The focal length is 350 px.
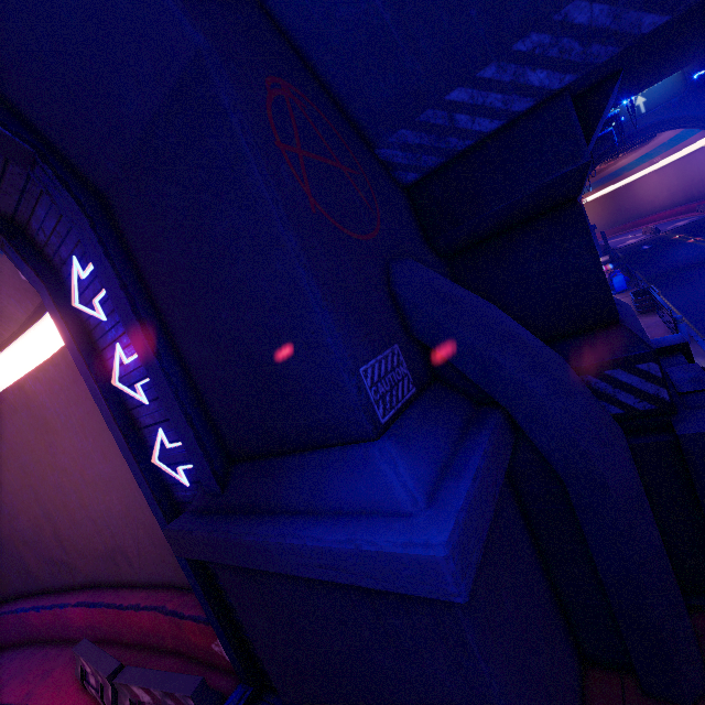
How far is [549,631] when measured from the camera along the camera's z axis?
14.0ft

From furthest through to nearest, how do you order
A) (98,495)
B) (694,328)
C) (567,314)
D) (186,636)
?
(694,328), (98,495), (186,636), (567,314)

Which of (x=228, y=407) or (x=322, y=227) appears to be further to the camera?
(x=228, y=407)

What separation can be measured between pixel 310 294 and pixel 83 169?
3502 mm

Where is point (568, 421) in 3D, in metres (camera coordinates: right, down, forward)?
(2.37, 0.75, 3.85)

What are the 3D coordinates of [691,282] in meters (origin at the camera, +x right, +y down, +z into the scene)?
(18.99, -3.92, 19.77)

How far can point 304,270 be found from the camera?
3.23 meters

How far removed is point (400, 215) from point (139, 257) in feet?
11.9

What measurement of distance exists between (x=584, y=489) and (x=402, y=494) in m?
2.38

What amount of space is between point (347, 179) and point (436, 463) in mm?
3418

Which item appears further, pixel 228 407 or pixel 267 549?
pixel 228 407

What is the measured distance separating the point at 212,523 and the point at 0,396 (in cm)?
939

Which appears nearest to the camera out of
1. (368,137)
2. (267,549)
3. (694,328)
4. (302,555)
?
(302,555)

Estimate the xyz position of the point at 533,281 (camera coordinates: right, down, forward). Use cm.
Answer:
(286, -112, 555)

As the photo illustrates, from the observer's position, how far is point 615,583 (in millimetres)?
4086

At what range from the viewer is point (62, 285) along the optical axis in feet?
18.9

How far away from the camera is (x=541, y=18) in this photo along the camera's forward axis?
3.76 metres

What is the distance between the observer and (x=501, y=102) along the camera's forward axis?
4469 millimetres

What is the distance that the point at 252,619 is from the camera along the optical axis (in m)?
5.09

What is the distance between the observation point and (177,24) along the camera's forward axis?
9.77 ft

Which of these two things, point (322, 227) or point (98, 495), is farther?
point (98, 495)

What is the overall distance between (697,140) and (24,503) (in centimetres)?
6851

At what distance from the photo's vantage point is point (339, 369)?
3355 millimetres
